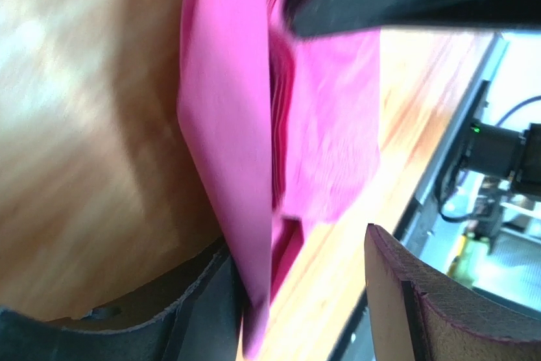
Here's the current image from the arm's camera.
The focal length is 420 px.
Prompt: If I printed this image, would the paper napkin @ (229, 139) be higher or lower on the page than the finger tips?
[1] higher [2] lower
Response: 1

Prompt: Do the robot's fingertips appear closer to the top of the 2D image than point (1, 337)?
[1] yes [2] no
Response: 1

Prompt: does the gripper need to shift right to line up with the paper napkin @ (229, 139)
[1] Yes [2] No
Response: 2

